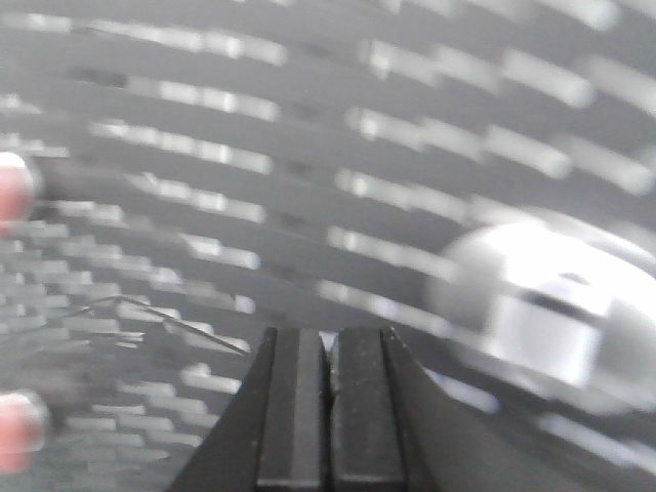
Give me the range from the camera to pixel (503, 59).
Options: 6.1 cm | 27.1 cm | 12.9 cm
12.9 cm
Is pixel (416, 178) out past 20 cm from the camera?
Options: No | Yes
No
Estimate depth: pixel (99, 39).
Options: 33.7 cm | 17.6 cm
17.6 cm
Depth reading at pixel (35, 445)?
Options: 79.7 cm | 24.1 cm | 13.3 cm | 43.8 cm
24.1 cm
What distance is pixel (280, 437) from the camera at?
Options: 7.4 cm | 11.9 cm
7.4 cm
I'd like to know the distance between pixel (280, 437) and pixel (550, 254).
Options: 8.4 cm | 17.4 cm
8.4 cm
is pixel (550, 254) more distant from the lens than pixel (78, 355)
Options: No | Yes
No
